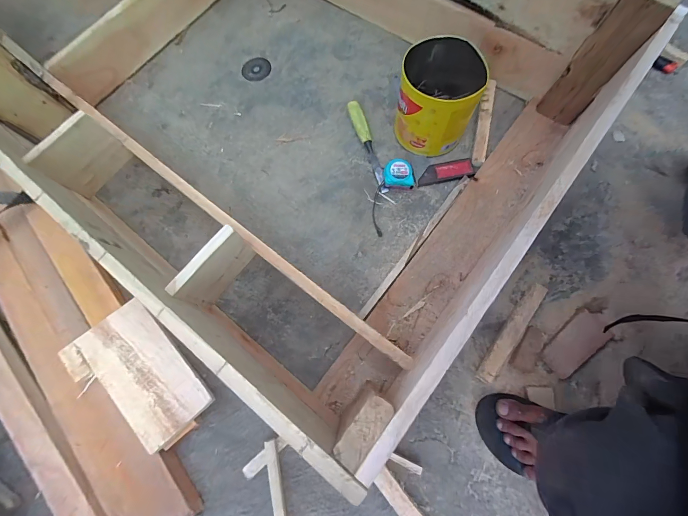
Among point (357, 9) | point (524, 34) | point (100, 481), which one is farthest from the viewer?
point (357, 9)

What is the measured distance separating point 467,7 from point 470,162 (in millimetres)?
301

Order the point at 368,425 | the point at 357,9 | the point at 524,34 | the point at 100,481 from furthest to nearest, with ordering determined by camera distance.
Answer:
the point at 357,9 > the point at 524,34 > the point at 100,481 > the point at 368,425

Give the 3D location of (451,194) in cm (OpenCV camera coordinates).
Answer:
(22.0, -13.0, 65.2)

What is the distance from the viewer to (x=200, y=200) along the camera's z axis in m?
0.558

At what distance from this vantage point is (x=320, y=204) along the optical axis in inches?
26.42

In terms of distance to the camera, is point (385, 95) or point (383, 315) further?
point (385, 95)

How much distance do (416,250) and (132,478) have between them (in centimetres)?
61.1

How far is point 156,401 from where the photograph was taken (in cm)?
52.7

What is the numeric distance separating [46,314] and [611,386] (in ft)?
3.323

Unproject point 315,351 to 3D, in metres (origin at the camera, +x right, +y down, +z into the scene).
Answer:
(-0.053, 0.174, 0.594)

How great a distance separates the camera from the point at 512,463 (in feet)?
1.692

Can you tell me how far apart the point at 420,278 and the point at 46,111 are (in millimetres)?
863

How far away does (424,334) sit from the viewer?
560 millimetres

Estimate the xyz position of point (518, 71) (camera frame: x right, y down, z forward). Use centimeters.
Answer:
(36.6, -39.2, 66.9)

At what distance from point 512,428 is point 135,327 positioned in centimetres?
65.9

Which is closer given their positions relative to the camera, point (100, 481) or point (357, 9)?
point (100, 481)

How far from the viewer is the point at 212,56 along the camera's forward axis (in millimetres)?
795

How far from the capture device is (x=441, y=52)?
60.6 centimetres

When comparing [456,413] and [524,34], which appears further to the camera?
[524,34]

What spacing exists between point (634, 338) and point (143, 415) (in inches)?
33.41

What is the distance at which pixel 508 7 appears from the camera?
0.595 meters

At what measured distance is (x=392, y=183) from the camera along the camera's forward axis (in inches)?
25.51
